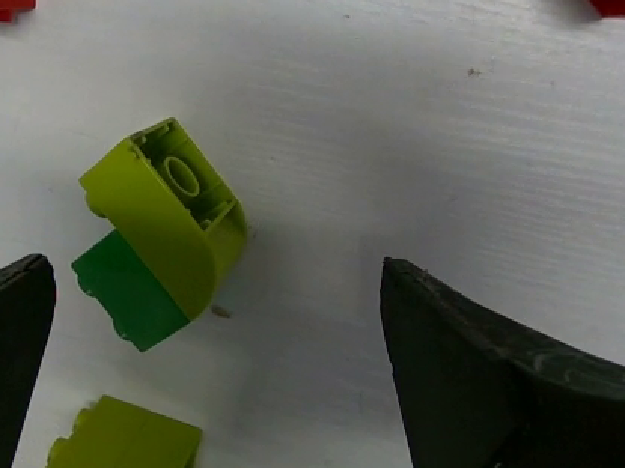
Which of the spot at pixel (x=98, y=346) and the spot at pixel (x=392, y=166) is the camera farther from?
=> the spot at pixel (x=98, y=346)
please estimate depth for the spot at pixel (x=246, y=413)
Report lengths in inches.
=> roughly 7.9in
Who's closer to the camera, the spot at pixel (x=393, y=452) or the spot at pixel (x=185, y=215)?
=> the spot at pixel (x=185, y=215)
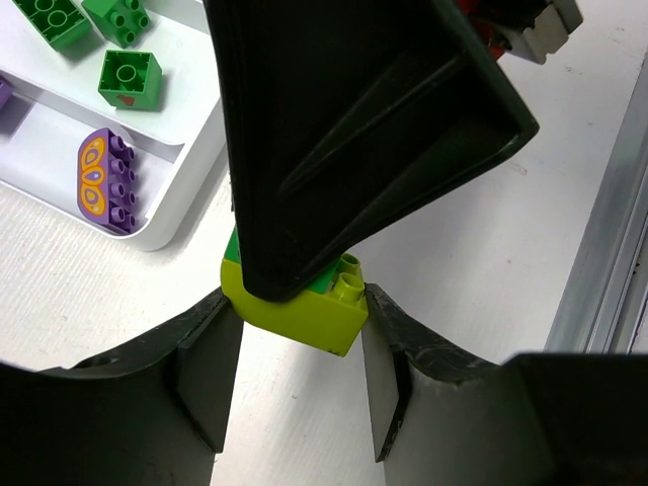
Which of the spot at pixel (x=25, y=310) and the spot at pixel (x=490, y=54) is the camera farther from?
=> the spot at pixel (x=25, y=310)
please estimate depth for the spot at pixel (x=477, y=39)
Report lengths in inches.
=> roughly 2.6in
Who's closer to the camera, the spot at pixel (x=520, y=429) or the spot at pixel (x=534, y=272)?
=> the spot at pixel (x=520, y=429)
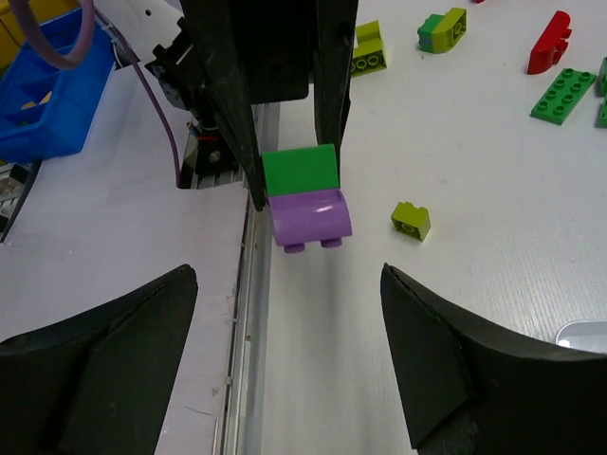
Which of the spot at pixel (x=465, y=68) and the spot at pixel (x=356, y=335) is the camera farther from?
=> the spot at pixel (x=465, y=68)
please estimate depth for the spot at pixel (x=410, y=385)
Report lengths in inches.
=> roughly 4.4in
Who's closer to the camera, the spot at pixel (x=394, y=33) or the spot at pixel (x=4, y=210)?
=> the spot at pixel (x=394, y=33)
